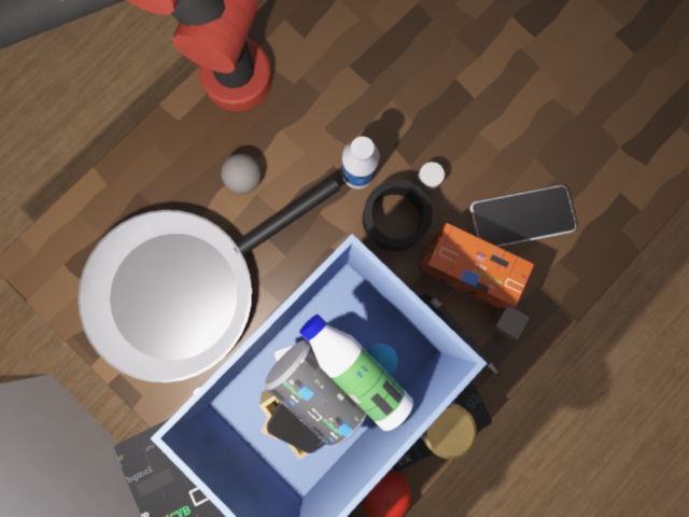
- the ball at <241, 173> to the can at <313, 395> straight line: 33.4 cm
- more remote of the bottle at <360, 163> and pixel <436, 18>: pixel <436, 18>
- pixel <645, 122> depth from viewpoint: 83.8 cm
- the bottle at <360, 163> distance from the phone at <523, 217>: 27.4 cm
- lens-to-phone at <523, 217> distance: 80.7 cm
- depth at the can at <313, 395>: 60.0 cm
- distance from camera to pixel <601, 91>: 84.2 cm
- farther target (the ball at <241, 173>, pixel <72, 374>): pixel <72, 374>
